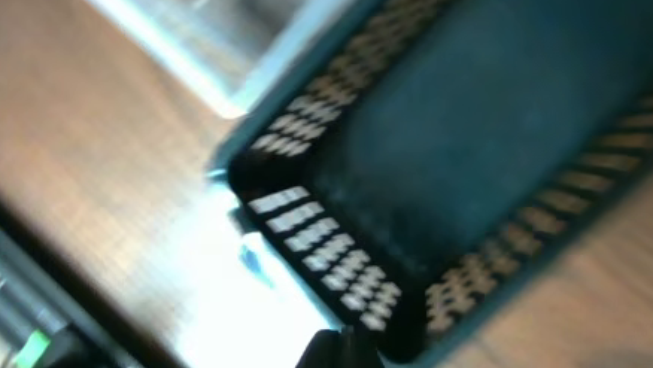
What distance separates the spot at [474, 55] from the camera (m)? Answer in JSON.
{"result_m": 0.263}
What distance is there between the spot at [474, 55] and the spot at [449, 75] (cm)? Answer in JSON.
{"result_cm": 1.7}
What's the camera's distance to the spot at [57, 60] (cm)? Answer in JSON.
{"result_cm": 33.0}
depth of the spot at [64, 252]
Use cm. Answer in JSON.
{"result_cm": 33.4}
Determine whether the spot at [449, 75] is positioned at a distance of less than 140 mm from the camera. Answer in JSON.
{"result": false}
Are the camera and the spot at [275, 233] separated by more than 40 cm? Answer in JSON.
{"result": false}
